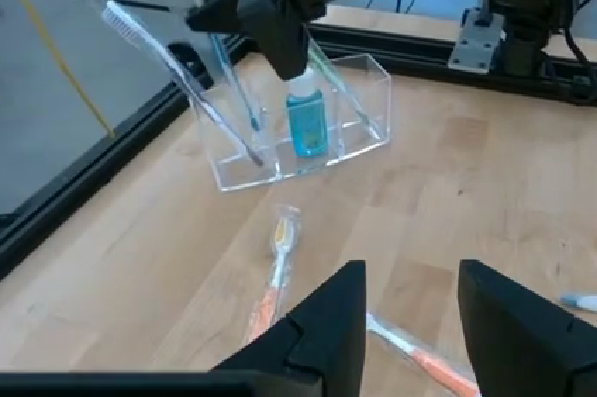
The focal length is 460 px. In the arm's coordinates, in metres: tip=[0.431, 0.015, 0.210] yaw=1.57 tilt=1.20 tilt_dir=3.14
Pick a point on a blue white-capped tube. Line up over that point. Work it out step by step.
Blue white-capped tube: at (306, 118)
Where the gripper would land: below the picture
Error right in the picture ≈ -0.066 m
Error up in the picture ≈ 0.300 m
Picture right, in the arm's axes = (cos(yaw), sin(yaw)) = (cos(1.57), sin(1.57)) = (0.001, 1.000)
Picture up, in the arm's axes = (-sin(yaw), cos(yaw)) = (-1.000, 0.001)
Move = error right * picture right + error up * picture up = -0.066 * (0.001, 1.000) + 0.300 * (-1.000, 0.001) = (-0.300, -0.066) m
Goal = tip + move = (0.431, 0.015) + (-0.300, -0.066) = (0.131, -0.051) m
Length of the move = sqrt((-0.300)^2 + (-0.066)^2) = 0.307 m
Lined up already (within 0.02 m)? 0.307 >= 0.02, so no
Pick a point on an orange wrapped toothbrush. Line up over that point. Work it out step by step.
Orange wrapped toothbrush: at (276, 269)
Where the gripper would land: below the picture
Error right in the picture ≈ -0.082 m
Error up in the picture ≈ 0.170 m
Picture right, in the arm's axes = (cos(yaw), sin(yaw)) = (cos(1.57), sin(1.57)) = (0.001, 1.000)
Picture up, in the arm's axes = (-sin(yaw), cos(yaw)) = (-1.000, 0.001)
Move = error right * picture right + error up * picture up = -0.082 * (0.001, 1.000) + 0.170 * (-1.000, 0.001) = (-0.170, -0.082) m
Goal = tip + move = (0.431, 0.015) + (-0.170, -0.082) = (0.261, -0.067) m
Length of the move = sqrt((-0.170)^2 + (-0.082)^2) = 0.189 m
Lined up already (within 0.02 m)? 0.189 >= 0.02, so no
